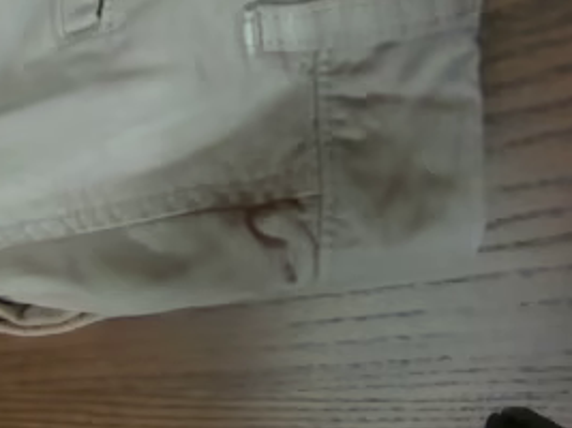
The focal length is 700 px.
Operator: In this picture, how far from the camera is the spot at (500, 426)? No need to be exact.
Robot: 10 centimeters
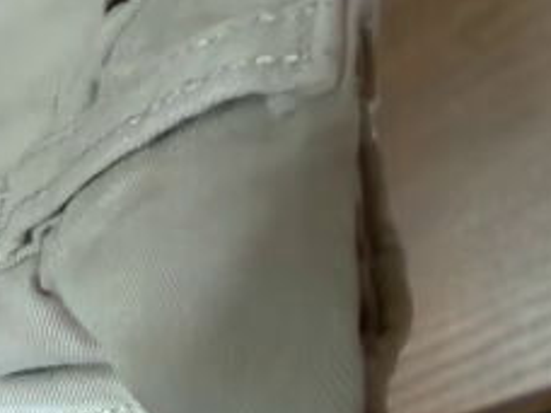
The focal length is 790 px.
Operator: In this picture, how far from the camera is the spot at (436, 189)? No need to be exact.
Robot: 30 centimeters
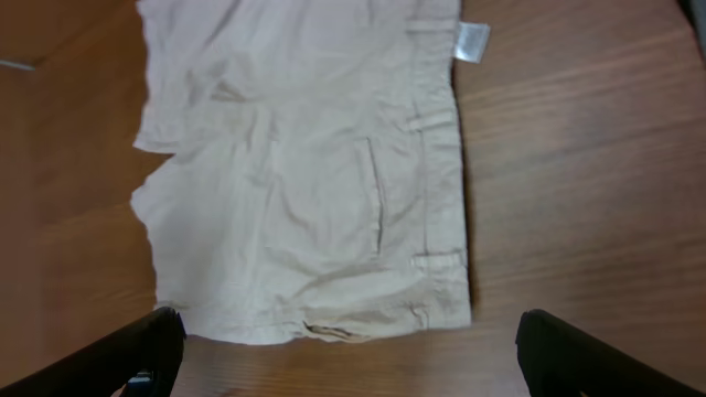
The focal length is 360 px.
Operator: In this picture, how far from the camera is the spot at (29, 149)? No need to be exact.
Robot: 85 centimeters
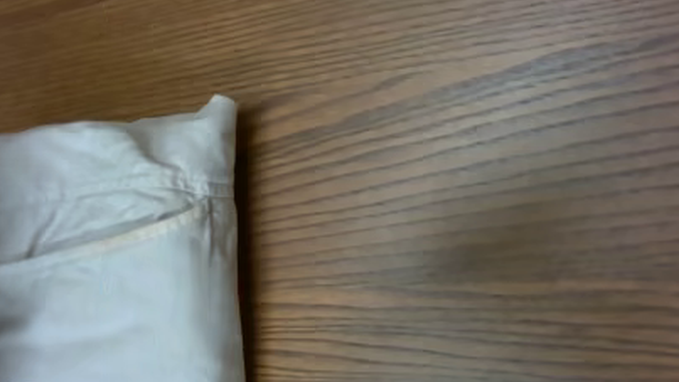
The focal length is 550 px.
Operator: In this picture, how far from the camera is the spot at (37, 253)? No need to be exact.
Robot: 30 centimeters
